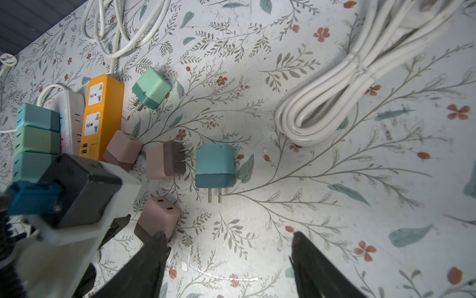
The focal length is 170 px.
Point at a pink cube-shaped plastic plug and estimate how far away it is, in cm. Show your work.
Position in the image: (161, 213)
Edges: (141, 214), (174, 228)
Size in the image = sqrt((174 - 141)^2 + (228 - 214)^2) = 36 px
Real size: about 4.5 cm
Distance = focal length * real size / size in the image = 170 * 4.5 / 36 = 21.2 cm
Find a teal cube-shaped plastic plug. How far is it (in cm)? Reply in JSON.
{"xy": [151, 88], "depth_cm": 24.2}
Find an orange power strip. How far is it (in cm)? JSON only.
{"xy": [103, 110], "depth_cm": 26.8}
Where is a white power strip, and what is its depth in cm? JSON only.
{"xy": [67, 103], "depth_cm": 31.2}
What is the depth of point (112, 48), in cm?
34.3
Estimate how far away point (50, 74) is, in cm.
42.2
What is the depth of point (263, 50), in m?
0.217
